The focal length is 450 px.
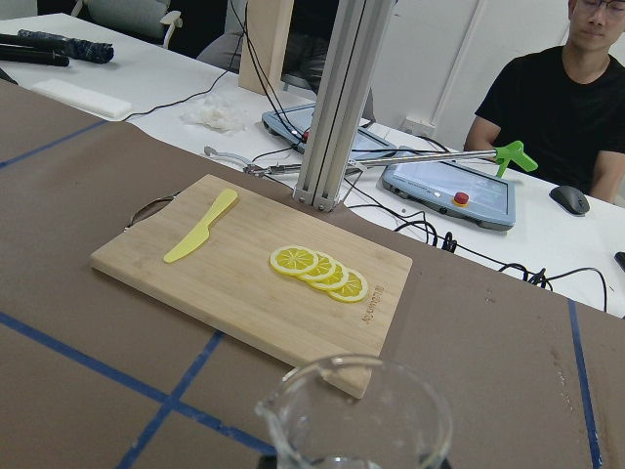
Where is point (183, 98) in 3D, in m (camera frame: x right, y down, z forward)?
(-0.342, -0.353, 1.184)

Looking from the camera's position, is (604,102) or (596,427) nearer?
(596,427)

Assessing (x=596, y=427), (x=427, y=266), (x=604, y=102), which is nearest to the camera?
(x=596, y=427)

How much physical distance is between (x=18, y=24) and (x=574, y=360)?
162.3 cm

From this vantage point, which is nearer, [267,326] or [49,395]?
[49,395]

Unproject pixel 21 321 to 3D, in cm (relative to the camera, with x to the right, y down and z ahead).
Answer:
(-28.2, 8.6, 43.5)

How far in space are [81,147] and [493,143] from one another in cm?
129.1

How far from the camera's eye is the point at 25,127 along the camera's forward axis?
0.714 m

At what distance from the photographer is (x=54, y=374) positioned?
39.9 cm

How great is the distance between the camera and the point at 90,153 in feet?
2.270

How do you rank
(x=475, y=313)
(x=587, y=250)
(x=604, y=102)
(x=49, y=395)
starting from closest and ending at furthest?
(x=49, y=395) → (x=475, y=313) → (x=587, y=250) → (x=604, y=102)

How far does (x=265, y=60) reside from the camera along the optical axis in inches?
50.16

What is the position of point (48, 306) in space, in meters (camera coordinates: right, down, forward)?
(-0.268, 0.074, 0.456)

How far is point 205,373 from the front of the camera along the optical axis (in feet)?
1.418

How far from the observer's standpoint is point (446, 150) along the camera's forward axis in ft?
4.151

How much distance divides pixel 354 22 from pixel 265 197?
26.4 cm

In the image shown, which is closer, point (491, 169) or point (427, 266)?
point (427, 266)

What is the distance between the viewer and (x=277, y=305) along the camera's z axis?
0.500 metres

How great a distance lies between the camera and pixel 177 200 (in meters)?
0.612

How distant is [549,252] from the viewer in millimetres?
951

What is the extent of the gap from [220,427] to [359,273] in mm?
258

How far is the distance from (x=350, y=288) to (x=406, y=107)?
216.7 centimetres

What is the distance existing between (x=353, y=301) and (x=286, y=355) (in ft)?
0.365
